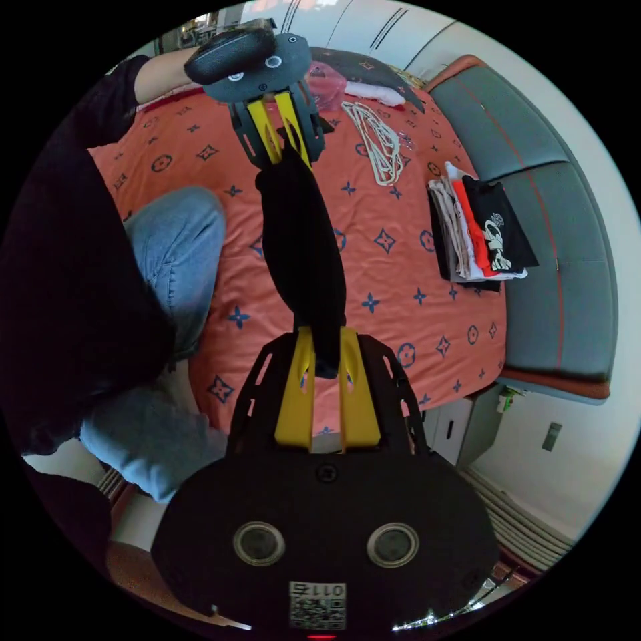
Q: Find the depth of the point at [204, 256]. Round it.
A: Depth: 32 cm.
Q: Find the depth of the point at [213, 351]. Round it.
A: Depth: 43 cm.
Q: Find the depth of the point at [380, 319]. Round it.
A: Depth: 52 cm.
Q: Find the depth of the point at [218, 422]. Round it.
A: Depth: 44 cm.
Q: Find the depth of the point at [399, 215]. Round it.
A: Depth: 52 cm.
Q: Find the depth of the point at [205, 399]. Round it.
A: Depth: 43 cm.
